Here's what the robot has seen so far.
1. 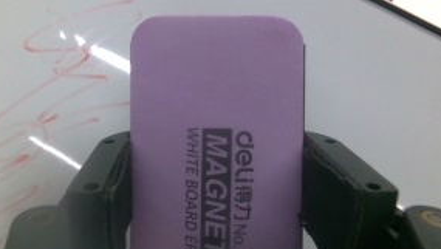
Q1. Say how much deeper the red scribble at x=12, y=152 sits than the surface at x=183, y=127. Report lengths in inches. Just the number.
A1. 1.9

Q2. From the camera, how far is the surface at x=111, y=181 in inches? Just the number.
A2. 2.8

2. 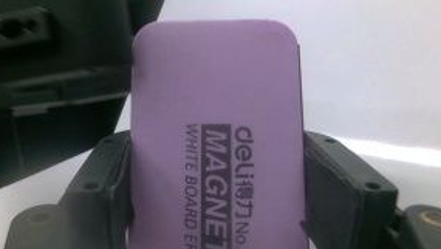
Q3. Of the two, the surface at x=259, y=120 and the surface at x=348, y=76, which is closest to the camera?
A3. surface at x=259, y=120

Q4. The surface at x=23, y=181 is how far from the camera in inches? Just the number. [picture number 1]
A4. 5.2

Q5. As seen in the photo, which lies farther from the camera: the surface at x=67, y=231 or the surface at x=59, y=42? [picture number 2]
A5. surface at x=59, y=42

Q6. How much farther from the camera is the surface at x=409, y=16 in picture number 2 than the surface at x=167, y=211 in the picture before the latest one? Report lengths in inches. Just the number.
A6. 4.1

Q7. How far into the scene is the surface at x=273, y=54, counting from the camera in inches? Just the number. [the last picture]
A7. 3.5

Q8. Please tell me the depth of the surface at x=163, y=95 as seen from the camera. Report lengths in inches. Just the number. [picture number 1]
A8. 3.4

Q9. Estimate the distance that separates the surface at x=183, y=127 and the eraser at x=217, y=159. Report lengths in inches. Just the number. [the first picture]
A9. 0.5

